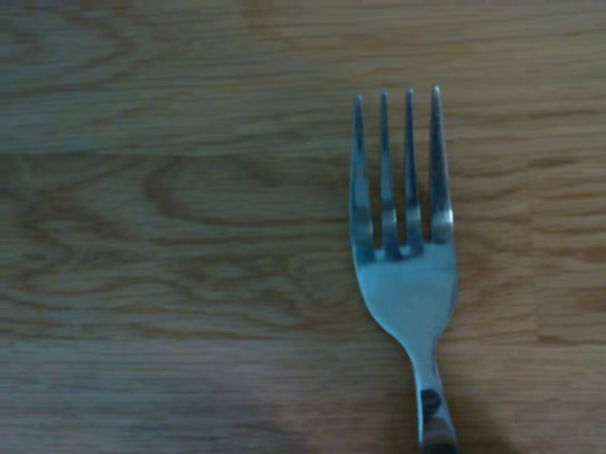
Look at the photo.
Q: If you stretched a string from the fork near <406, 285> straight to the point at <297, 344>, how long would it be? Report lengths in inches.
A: 1.3 inches
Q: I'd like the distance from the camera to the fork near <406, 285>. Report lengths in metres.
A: 0.151 metres.
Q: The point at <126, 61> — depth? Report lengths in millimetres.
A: Its depth is about 164 millimetres.
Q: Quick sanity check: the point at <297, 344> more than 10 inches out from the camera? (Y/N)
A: N
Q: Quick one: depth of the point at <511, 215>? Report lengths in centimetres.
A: The camera is 15.8 centimetres from the point at <511, 215>.
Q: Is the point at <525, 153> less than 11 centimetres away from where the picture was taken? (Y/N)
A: N
